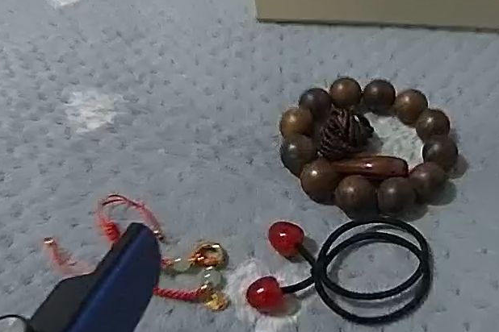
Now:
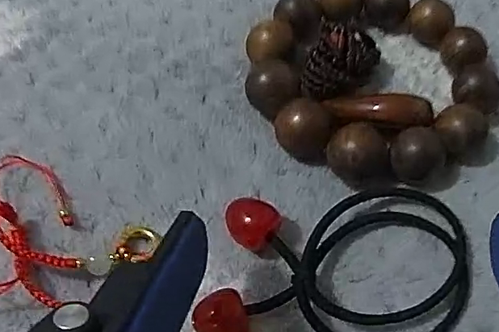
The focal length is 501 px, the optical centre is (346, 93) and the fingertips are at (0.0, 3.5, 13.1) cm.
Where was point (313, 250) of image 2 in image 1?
[324, 255]
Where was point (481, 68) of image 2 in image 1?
[444, 138]
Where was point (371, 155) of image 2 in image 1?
[364, 196]
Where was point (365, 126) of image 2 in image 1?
[360, 177]
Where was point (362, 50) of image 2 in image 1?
[359, 127]
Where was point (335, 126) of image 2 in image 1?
[340, 177]
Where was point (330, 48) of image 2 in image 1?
[337, 126]
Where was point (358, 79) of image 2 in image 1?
[357, 147]
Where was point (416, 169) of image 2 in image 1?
[394, 205]
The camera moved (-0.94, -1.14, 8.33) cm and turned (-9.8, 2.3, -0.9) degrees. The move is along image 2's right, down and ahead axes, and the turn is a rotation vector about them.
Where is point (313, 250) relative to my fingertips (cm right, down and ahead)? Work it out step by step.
Same point in image 1: (324, 255)
Lens distortion: small
Corrected for the turn = (324, 255) rotated by (9.8, -2.3, 0.9) degrees = (303, 164)
Shift in y = 164 − 250 = -86 px
Pixels from centre = 164 − 93 = 71 px
Depth = (focal length × move down − pixels from centre × move ahead) / shift = (501 × (-1.14) − 71 × 8.33) / (-86) = (-571.14 − 591.43) / (-86) = -1162.57 / (-86) = 13.5 cm
Right of the camera ≈ -0.9 cm
Down from the camera ≈ 4.4 cm
Offset = (right, down, depth) − fingertips = (-0.9, 4.4, 13.5) − (0.0, 3.5, 13.1) = (-0.9, 0.9, 0.4) cm
Between the fingers? maybe
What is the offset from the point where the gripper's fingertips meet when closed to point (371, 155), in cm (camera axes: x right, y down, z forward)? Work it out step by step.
Same point in image 1: (364, 196)
Lens distortion: small
Corrected for the turn = (364, 196) rotated by (9.8, -2.3, 0.9) degrees = (343, 109)
Shift in y = 109 − 155 = -46 px
Pixels from centre = 109 − 93 = 16 px
Depth = (focal length × move down − pixels from centre × move ahead) / shift = (501 × (-1.14) − 16 × 8.33) / (-46) = (-571.14 − 133.28) / (-46) = -704.42 / (-46) = 15.3 cm
Right of the camera = (x − centre x) × depth / focal length = (371 − 346) × 15.3 / 501 = 0.8 cm
Down from the camera = (y − centre y) × depth / focal length = (155 − 93) × 15.3 / 501 = 1.9 cm
Offset = (right, down, depth) − fingertips = (0.8, 1.9, 15.3) − (0.0, 3.5, 13.1) = (0.8, -1.6, 2.2) cm
Between the fingers? no
